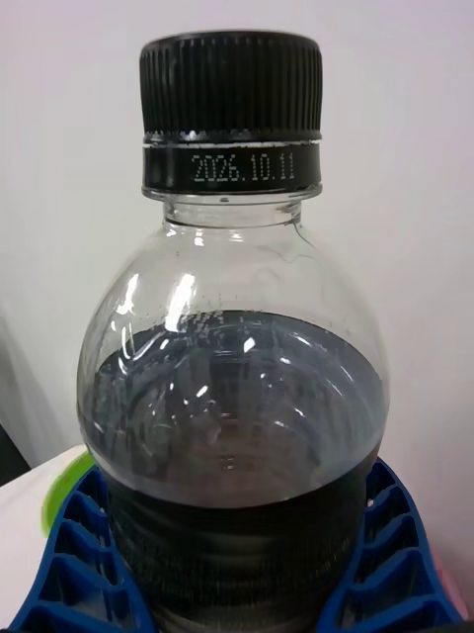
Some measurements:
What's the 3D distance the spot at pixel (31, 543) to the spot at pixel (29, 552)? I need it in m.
Somewhere around 0.018 m.
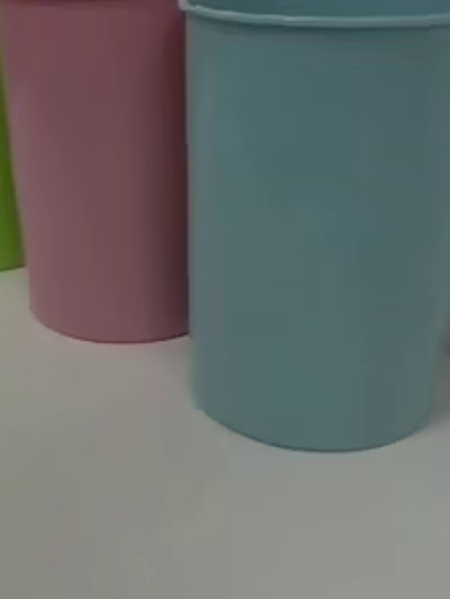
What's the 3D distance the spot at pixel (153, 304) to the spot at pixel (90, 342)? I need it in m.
Somewhere around 0.052 m.
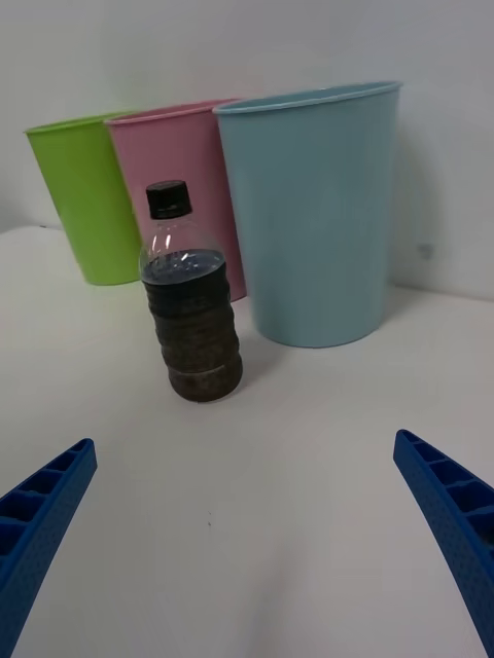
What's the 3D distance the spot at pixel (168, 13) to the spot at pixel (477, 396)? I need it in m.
Somewhere around 0.553 m.
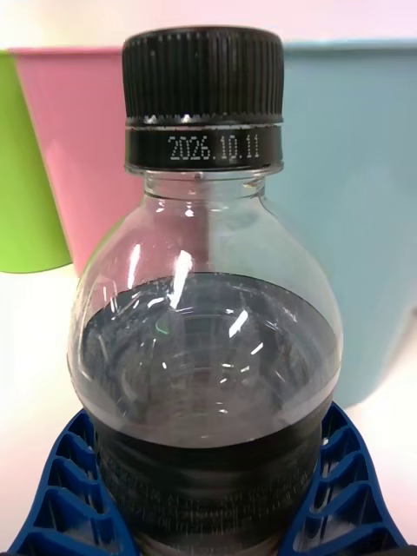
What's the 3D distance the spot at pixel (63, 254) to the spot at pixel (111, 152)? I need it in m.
Somewhere around 0.213 m.
